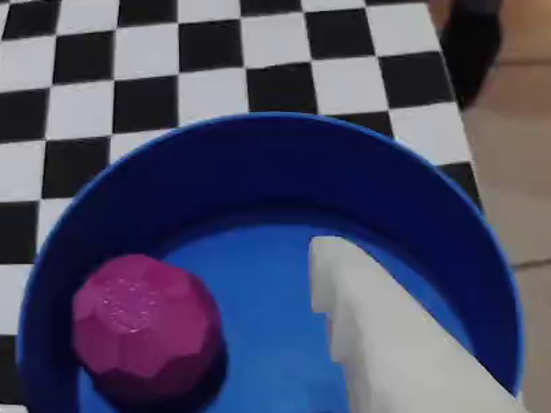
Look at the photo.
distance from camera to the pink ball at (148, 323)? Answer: 6.1 inches.
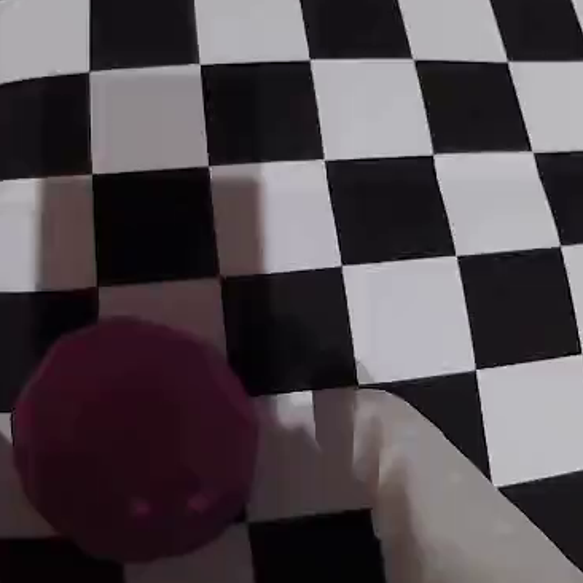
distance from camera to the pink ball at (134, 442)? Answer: 4.2 inches.
